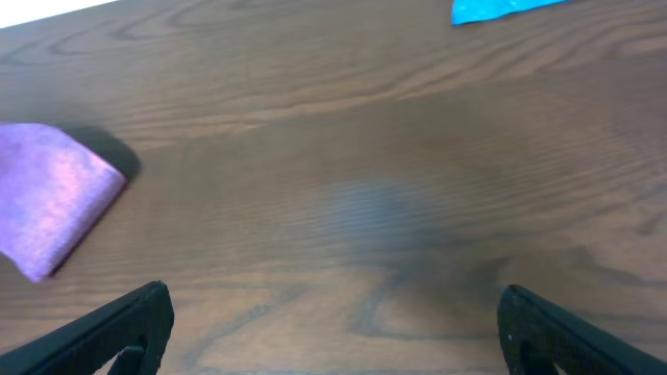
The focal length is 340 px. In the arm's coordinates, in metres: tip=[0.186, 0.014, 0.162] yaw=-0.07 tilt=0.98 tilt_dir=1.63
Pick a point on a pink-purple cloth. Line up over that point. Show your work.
Pink-purple cloth: at (60, 183)
Spot straight below the gripper: (376, 356)
Error right in the image ~ -0.290 m
Error up in the image ~ 0.145 m
Image right, in the arm's axes = (cos(yaw), sin(yaw)) = (cos(-0.07), sin(-0.07)) = (0.998, -0.070)
Image up, in the arm's axes = (-sin(yaw), cos(yaw)) = (0.070, 0.998)
Move = error right * image right + error up * image up = -0.290 * (0.998, -0.070) + 0.145 * (0.070, 0.998) = (-0.279, 0.165) m
Target = tip + move = (0.186, 0.014) + (-0.279, 0.165) = (-0.093, 0.179) m
Length of the move = sqrt((-0.279)**2 + 0.165**2) = 0.324 m
Lined up before moving (within 0.02 m)? 0.324 >= 0.02, so no
